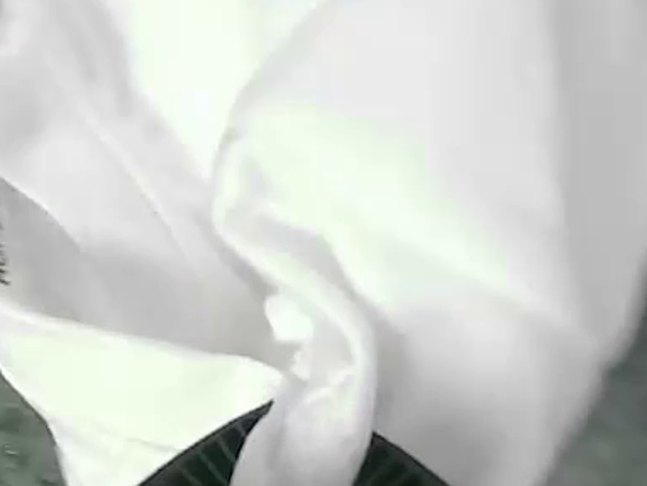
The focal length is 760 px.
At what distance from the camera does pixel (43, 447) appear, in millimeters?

Somewhere near 208 mm.

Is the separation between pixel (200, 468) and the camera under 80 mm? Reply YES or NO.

NO.

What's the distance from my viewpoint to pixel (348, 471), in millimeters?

Close to 117 mm.

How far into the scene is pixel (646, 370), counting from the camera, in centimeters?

I'd say 19.4 cm.

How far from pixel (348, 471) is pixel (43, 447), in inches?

That's roughly 4.8 in.

